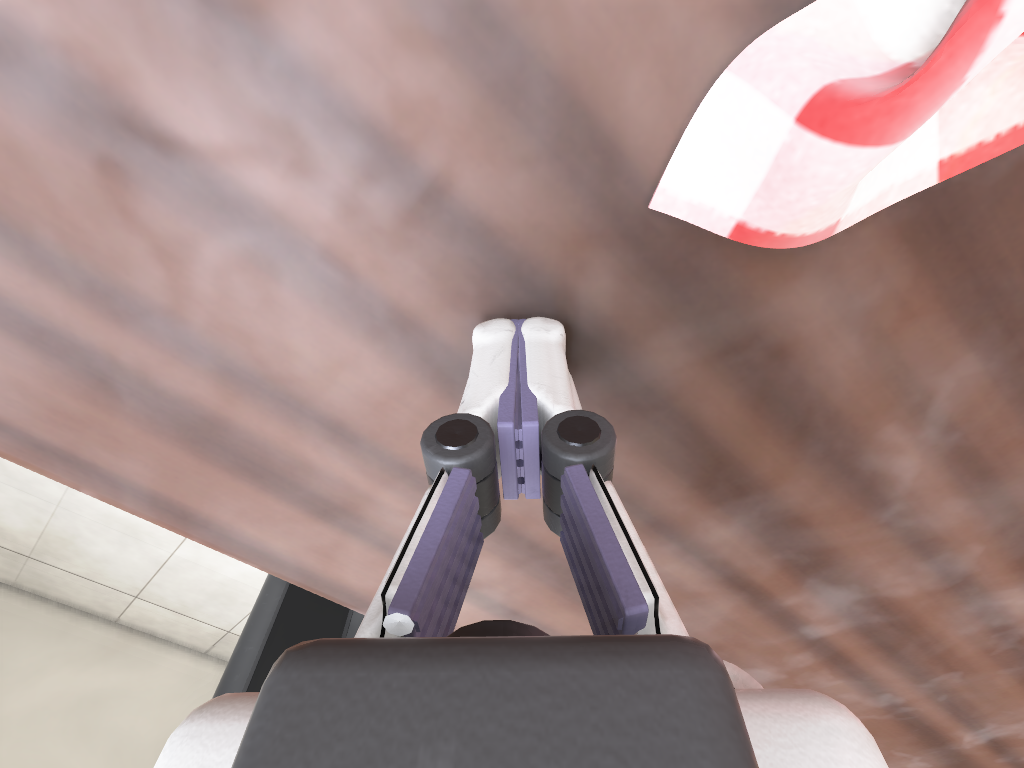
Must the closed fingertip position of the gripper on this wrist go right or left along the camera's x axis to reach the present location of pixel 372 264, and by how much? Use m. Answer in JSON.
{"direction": "left", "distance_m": 0.038}

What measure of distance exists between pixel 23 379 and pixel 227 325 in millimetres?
72

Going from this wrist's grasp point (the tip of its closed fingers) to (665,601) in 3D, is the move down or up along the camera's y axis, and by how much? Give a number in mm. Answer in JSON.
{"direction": "down", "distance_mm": 34}

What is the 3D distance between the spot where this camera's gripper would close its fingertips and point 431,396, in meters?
0.03

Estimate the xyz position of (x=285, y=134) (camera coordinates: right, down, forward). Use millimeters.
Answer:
(-51, -56, 114)

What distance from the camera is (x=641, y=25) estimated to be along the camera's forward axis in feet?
0.33

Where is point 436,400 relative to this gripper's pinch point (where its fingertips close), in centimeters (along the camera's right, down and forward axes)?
(-2.6, 0.5, 2.2)

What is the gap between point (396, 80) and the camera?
107mm

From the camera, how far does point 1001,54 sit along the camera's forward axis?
100mm

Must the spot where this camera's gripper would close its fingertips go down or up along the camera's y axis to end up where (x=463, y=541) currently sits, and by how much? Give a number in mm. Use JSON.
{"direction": "down", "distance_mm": 29}

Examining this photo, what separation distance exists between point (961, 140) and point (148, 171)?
7.21 inches

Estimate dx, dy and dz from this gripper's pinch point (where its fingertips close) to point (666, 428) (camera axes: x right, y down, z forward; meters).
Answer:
(0.047, 0.015, 0.027)

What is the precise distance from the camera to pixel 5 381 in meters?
0.16

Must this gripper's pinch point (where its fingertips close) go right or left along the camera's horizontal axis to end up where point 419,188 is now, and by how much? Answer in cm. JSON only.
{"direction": "left", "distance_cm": 2.4}

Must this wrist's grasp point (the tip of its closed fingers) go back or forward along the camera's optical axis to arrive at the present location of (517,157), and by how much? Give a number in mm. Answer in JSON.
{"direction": "back", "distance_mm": 20}

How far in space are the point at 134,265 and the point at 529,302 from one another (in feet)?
0.34

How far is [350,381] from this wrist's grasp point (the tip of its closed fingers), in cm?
5.4

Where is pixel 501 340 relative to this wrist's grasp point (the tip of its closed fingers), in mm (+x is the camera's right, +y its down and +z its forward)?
(-5, -11, -7)

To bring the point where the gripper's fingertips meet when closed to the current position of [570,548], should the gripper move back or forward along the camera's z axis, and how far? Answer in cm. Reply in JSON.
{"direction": "back", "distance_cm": 3.8}

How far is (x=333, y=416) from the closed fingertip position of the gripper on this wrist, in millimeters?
66
